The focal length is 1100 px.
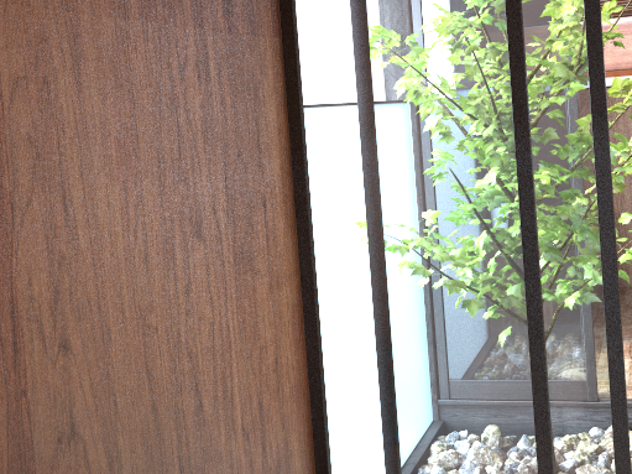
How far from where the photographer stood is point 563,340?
3.49 m

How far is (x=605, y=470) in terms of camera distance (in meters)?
3.51

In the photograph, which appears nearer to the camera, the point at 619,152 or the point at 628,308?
the point at 619,152

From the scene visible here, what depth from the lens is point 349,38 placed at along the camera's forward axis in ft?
11.5

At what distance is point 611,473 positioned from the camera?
350cm

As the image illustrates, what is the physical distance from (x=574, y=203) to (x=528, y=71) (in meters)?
0.43

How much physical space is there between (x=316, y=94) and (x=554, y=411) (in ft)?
4.11

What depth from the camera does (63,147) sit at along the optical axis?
2.20 metres

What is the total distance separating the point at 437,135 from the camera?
347 centimetres

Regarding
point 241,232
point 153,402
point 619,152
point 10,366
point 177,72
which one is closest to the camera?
point 10,366

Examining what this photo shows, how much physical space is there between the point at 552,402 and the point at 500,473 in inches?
10.9

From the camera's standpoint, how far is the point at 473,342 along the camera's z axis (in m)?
3.52

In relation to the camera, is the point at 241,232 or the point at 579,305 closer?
the point at 241,232

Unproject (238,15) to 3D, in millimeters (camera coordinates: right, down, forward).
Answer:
(-229, -651, 3186)

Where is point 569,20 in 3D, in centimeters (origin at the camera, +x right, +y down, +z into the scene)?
(77, -66, 336)

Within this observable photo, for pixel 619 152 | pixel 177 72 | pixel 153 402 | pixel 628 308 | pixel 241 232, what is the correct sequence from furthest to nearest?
pixel 628 308 → pixel 619 152 → pixel 241 232 → pixel 177 72 → pixel 153 402

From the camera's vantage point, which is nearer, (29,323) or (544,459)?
(29,323)

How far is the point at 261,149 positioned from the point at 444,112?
59 cm

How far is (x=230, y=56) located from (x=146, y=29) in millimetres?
549

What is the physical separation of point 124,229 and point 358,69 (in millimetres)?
1316

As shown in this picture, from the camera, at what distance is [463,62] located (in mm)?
3419

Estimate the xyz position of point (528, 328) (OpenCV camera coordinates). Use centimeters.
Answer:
(65, 28, 345)

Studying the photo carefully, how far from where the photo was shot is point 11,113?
202cm
